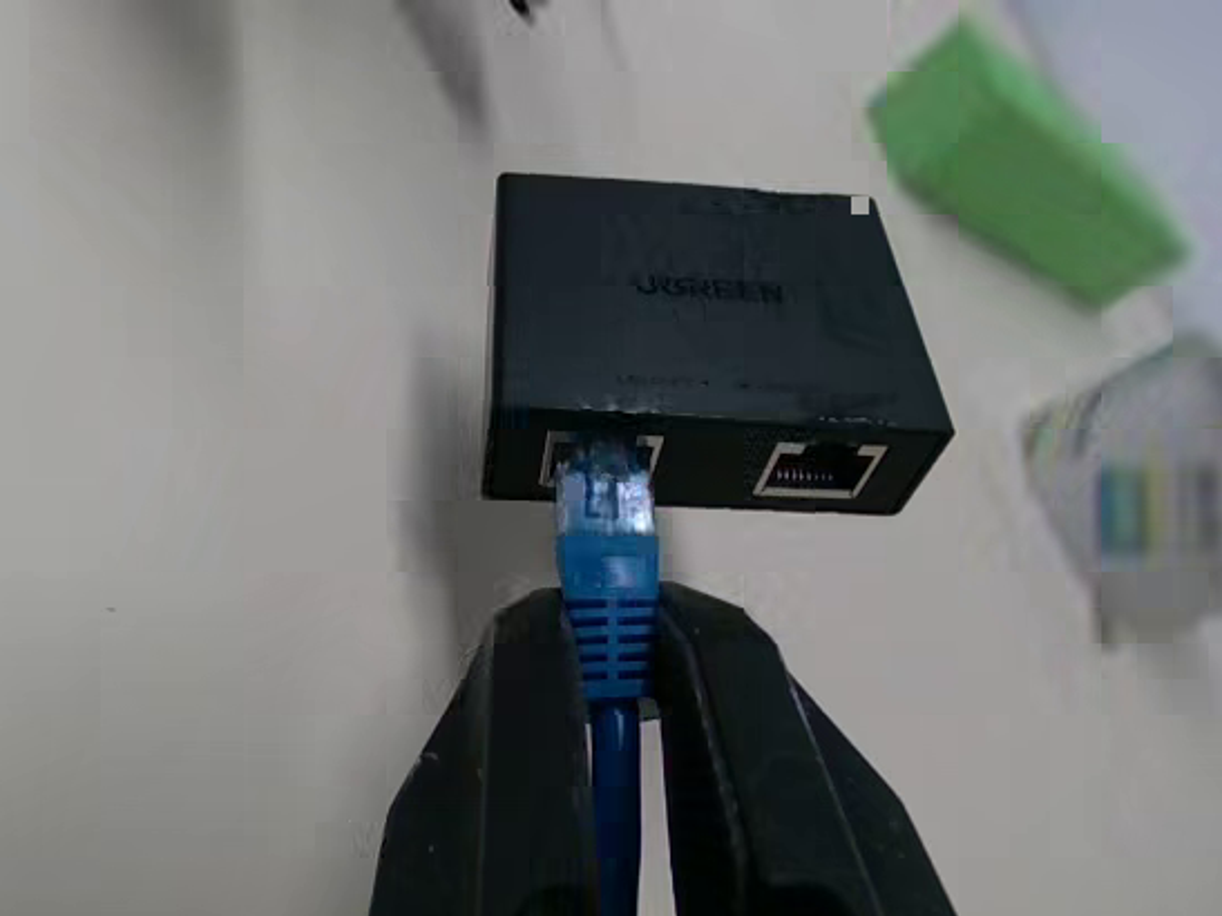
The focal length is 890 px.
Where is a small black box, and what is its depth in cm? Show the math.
Pixel: (724, 329)
Endpoints: (491, 335), (926, 354)
Size in pixels = sqrt((926 - 491)^2 + (354 - 335)^2) = 435 px
Actual size: about 5.4 cm
Distance = focal length * actual size / size in pixels = 890 * 5.4 / 435 = 11.0 cm
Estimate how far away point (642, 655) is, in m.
0.09
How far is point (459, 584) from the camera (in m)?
0.14
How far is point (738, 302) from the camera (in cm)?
11.1
